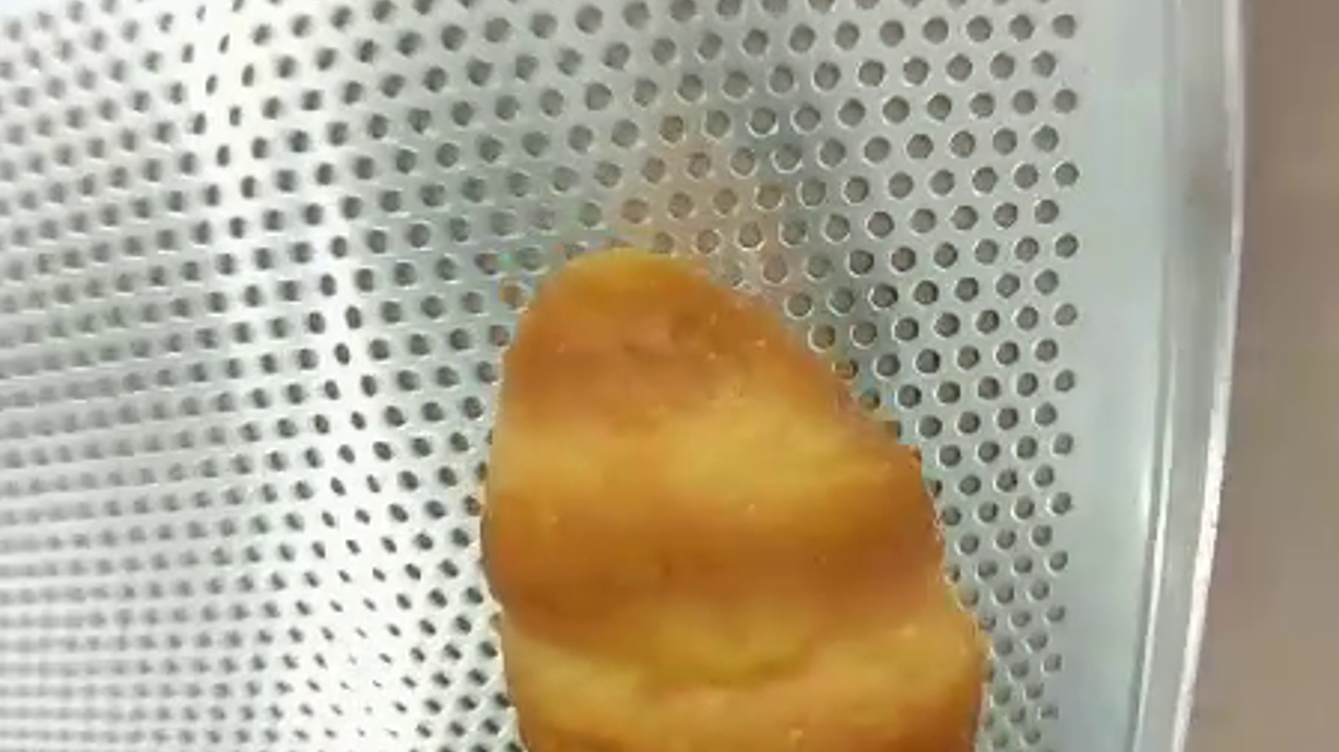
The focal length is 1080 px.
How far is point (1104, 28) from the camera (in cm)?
18.3
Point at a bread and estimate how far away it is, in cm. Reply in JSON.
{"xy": [744, 649], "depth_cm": 9.2}
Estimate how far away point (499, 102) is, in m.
0.184
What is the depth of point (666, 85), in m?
0.184
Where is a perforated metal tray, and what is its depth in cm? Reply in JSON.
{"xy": [207, 141], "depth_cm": 18.2}
